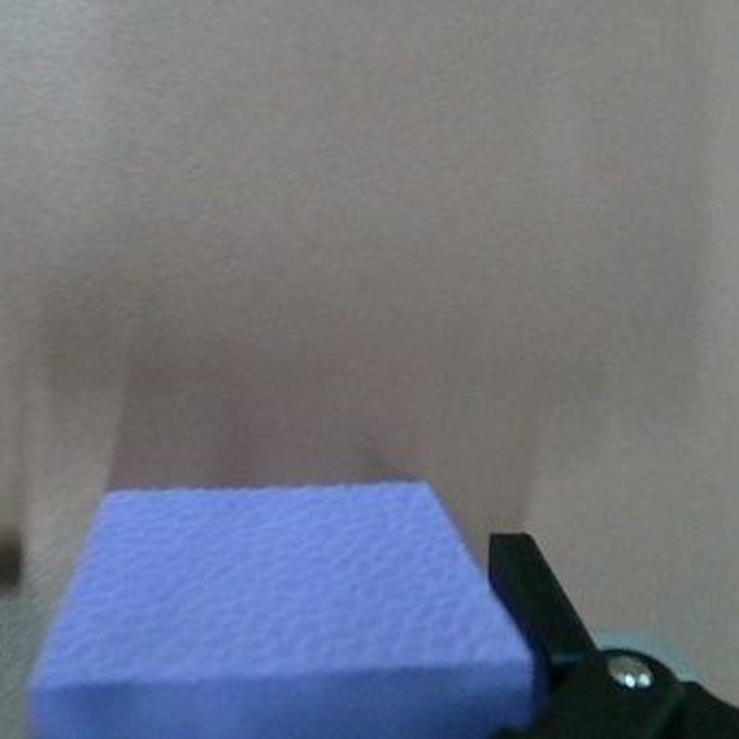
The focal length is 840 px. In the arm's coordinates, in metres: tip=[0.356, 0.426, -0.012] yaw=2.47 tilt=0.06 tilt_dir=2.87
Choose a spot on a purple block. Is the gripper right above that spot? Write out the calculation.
Purple block: pixel (240, 622)
Spot straight below the gripper: (241, 550)
Offset right in the image ≈ 0.000 m
Offset up in the image ≈ 0.016 m (measured parallel to the ground, though from here the point appears below the landing spot)
Image right, in the arm's axes = (cos(yaw), sin(yaw)) = (cos(2.47), sin(2.47)) = (-0.783, 0.622)
Image up, in the arm's axes = (-sin(yaw), cos(yaw)) = (-0.622, -0.783)
Move = offset right × image right + offset up × image up = 0.000 × (-0.783, 0.622) + 0.016 × (-0.622, -0.783) = (-0.010, -0.013) m
New position = tip + move = (0.356, 0.426) + (-0.010, -0.013) = (0.346, 0.413) m
Distance to move = √((-0.010)² + (-0.013)²) = 0.016 m
Lined up (within 0.02 m)? 0.016 < 0.02, so yes
